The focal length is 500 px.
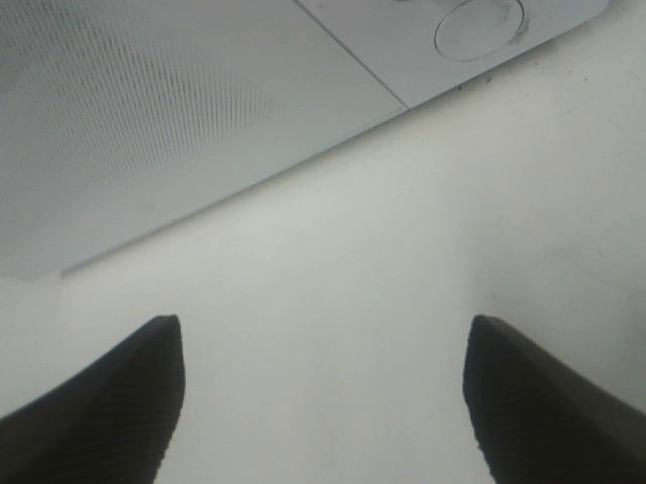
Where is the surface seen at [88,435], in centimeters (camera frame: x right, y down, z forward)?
(-3.5, 3.1, 7.5)

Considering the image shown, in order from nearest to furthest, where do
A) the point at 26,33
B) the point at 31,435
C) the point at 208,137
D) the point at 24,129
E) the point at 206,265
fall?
the point at 31,435, the point at 26,33, the point at 24,129, the point at 208,137, the point at 206,265

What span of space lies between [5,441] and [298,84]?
187mm

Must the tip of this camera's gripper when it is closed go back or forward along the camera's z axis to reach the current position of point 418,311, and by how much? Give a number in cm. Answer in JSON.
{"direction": "forward", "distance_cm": 11.8}

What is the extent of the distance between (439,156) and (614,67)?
83 mm

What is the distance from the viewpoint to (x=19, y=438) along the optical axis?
0.226 ft

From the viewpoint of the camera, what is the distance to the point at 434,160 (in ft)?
0.843

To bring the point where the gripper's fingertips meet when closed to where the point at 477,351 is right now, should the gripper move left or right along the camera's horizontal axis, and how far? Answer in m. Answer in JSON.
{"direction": "right", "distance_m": 0.034}

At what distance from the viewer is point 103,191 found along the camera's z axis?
11.17 inches

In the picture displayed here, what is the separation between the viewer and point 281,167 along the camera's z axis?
0.294m

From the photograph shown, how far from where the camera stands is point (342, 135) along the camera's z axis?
27.1cm

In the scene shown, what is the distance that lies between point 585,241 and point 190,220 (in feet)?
0.831

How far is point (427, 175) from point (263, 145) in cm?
8.8

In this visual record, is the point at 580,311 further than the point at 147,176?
No

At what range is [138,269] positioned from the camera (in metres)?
0.378

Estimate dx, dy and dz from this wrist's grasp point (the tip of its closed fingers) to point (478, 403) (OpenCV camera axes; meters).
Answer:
(0.034, 0.009, -0.009)

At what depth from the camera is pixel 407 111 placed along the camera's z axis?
0.276 m

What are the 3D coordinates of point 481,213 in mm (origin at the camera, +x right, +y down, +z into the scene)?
(74, -4, 234)

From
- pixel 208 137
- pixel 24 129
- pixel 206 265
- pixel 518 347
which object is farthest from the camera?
pixel 206 265

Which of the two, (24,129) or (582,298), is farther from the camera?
(24,129)

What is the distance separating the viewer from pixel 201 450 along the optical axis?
29.0 centimetres

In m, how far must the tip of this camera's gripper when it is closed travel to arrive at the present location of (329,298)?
0.150

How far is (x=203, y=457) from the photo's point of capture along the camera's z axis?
287 millimetres

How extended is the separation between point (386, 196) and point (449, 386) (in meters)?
0.100

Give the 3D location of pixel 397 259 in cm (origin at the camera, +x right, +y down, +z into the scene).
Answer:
(3.8, 1.9, 25.3)

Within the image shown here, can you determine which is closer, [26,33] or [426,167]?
[26,33]

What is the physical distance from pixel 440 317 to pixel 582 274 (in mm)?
62
